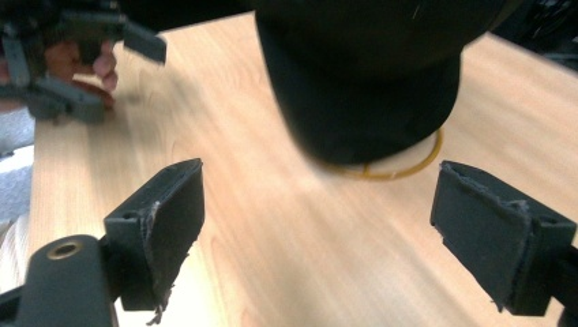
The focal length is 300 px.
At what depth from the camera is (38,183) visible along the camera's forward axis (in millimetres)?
259

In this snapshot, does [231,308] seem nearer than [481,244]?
No

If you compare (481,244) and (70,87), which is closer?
(481,244)

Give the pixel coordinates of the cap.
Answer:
[368,75]

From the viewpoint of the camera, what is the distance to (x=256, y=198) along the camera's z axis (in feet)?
0.82

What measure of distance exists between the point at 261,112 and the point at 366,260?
188 mm

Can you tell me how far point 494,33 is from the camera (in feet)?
4.13

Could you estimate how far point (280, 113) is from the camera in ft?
1.06

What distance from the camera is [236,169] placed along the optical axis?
270 millimetres

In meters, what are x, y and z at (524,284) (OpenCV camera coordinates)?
(0.051, 0.026, 0.064)

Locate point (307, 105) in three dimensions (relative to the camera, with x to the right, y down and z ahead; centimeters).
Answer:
(1.4, -4.4, 22.7)

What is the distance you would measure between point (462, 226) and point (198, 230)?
0.08 metres

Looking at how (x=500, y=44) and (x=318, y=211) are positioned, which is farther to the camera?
(x=500, y=44)

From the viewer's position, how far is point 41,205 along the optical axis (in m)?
0.24

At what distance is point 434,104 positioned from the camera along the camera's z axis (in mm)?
258

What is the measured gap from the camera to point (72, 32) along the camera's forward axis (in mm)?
247

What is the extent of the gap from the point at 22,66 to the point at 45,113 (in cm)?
11.9

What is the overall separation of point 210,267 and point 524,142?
1.036 ft
